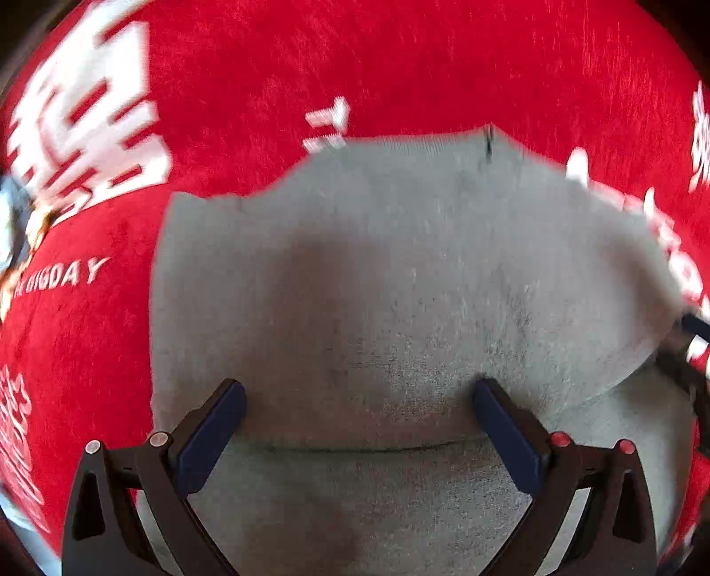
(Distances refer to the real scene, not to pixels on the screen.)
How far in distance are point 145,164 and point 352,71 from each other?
0.221 metres

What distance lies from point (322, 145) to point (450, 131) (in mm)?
106

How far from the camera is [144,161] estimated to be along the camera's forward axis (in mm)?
189

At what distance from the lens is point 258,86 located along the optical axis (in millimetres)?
158

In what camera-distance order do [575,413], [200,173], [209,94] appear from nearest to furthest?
1. [575,413]
2. [209,94]
3. [200,173]

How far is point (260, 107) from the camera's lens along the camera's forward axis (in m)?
0.174

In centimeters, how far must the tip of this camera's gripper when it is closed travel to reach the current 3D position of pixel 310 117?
19.4

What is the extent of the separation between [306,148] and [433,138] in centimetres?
10.5

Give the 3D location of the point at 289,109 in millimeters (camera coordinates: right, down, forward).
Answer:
(-54, -155, 176)

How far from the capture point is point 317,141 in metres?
0.198

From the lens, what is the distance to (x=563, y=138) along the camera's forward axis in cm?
16.2

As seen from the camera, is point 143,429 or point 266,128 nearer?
point 143,429

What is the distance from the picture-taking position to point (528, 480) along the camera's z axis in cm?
6.1

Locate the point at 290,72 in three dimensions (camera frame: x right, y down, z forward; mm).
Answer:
(-51, -177, 150)

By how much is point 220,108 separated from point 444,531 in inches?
13.15

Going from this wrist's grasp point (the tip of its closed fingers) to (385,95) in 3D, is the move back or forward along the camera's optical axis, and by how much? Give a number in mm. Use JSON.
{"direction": "forward", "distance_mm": 32}

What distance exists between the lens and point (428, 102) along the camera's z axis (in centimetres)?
16.3

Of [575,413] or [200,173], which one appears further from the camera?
[200,173]

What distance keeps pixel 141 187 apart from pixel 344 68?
0.817ft

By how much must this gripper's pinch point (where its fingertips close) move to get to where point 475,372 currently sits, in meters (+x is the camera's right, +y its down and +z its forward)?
(0.064, 0.003, 0.003)

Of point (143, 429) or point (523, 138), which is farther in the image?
point (523, 138)

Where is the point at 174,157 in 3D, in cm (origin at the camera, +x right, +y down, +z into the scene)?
(-18.0, -14.3, 19.8)

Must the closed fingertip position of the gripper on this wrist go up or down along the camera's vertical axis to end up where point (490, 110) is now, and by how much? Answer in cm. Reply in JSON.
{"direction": "up", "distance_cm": 18.8}

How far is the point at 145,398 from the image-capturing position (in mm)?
150

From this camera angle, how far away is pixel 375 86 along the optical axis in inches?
6.21

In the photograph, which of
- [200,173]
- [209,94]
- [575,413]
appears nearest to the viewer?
[575,413]

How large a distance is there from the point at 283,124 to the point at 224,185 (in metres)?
0.085
